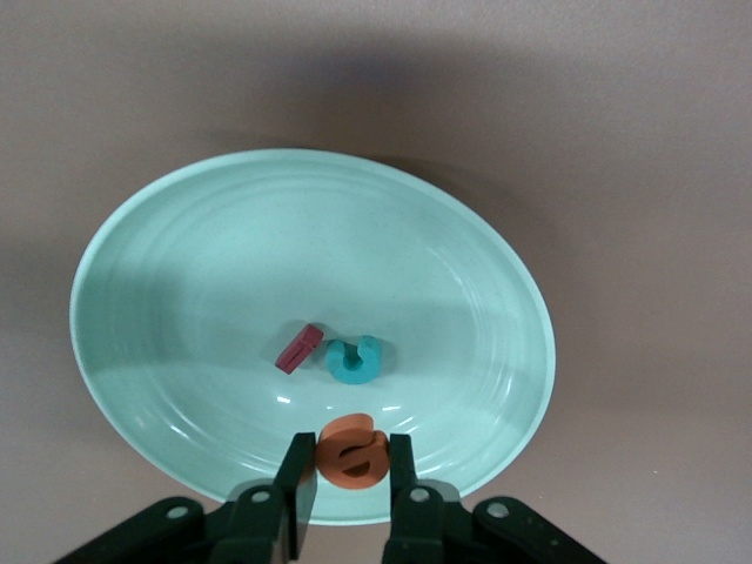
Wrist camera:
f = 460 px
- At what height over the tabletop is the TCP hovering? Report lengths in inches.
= 2.4
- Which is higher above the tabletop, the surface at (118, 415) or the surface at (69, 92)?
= surface at (118, 415)
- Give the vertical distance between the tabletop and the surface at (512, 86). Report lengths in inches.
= 0.0
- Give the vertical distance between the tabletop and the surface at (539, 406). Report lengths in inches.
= 1.1
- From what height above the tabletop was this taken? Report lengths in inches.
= 6.7
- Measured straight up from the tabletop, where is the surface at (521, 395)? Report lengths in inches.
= 0.8
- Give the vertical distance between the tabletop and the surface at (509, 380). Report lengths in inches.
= 0.6
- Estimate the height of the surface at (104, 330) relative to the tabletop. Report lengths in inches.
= 0.9
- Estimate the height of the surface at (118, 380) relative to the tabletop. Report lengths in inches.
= 0.9
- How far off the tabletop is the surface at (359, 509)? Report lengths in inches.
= 1.0
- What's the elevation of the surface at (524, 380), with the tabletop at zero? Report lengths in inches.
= 0.8
